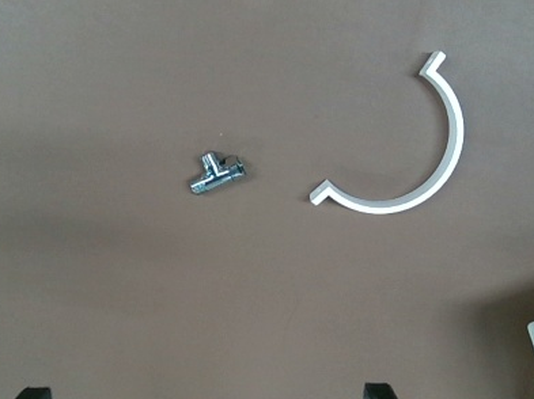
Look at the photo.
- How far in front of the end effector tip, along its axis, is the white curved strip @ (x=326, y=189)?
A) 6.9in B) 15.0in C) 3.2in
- B)
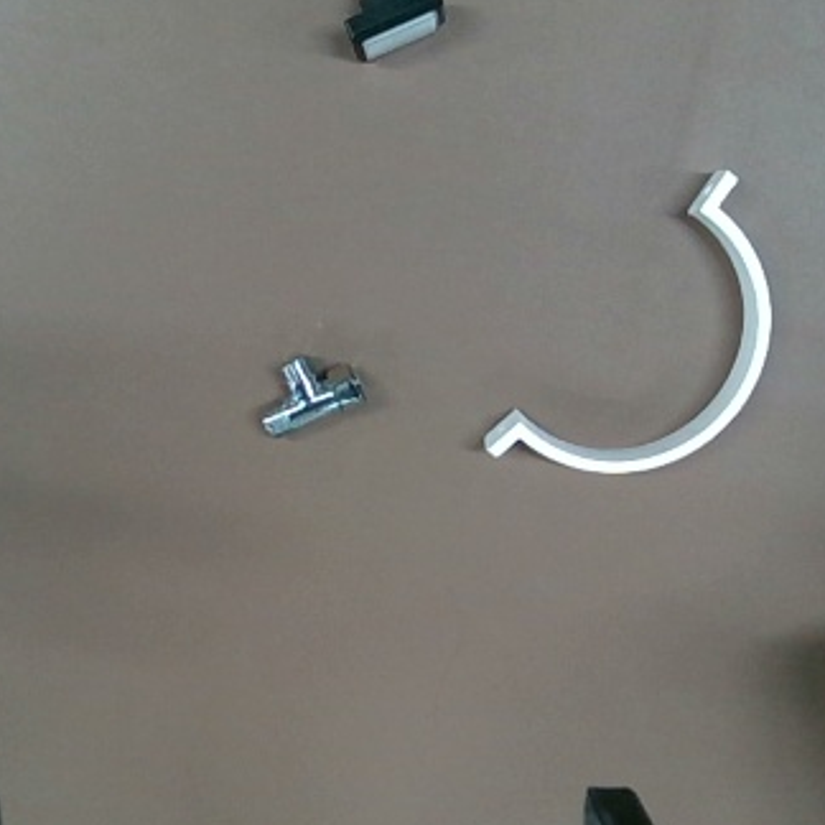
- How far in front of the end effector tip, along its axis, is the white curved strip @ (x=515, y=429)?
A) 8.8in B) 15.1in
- B)
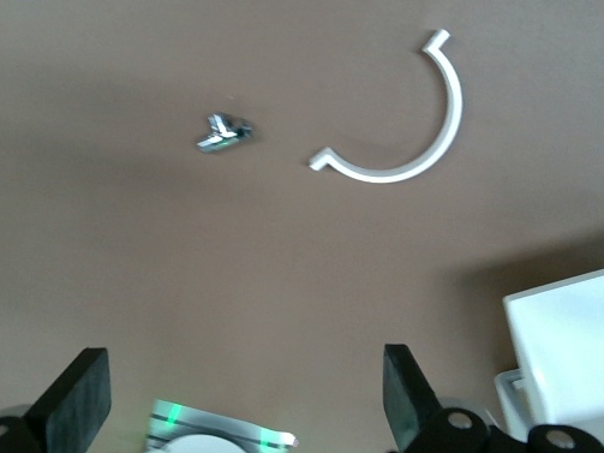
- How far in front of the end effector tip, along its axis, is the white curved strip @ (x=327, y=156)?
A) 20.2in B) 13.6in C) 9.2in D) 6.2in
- B)
